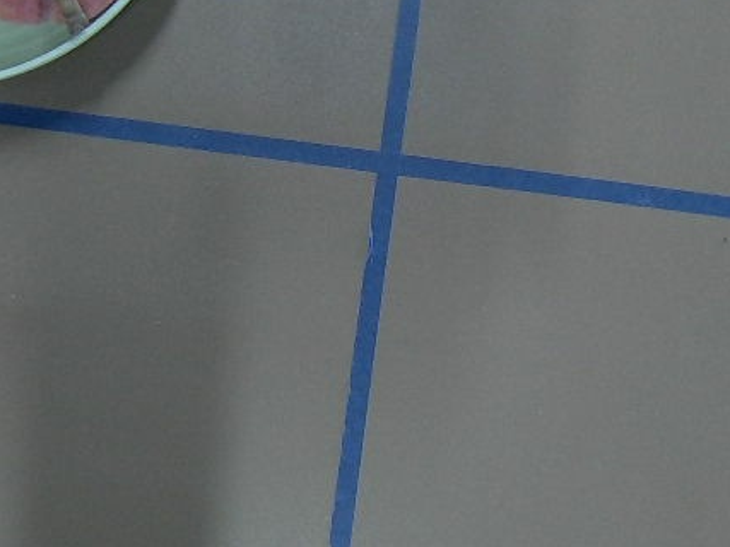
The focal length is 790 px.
[request] depth from camera for pixel column 705, row 441
[reply] 391 millimeters
[request] depth from camera for pixel column 323, row 460
[reply] 376 millimeters
[request] depth from camera for pixel column 417, row 0
[reply] 392 millimeters
